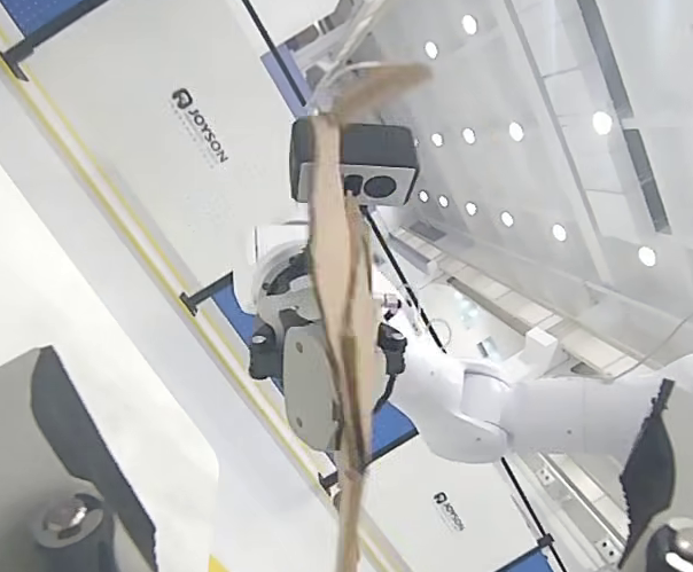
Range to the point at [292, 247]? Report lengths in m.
About 0.39 m.
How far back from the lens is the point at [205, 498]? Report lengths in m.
About 0.64 m.
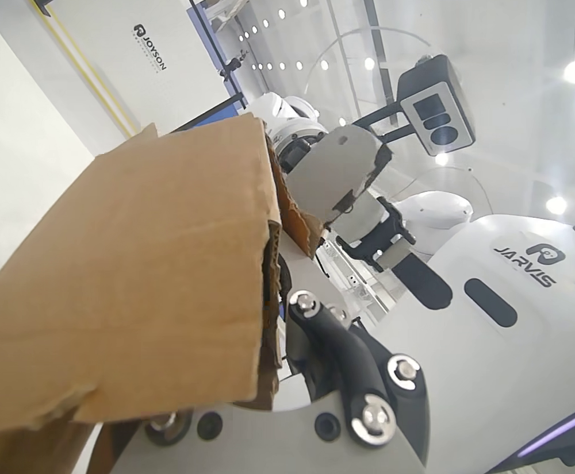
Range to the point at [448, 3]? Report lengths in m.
About 3.61 m.
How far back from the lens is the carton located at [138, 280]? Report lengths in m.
About 0.07 m.
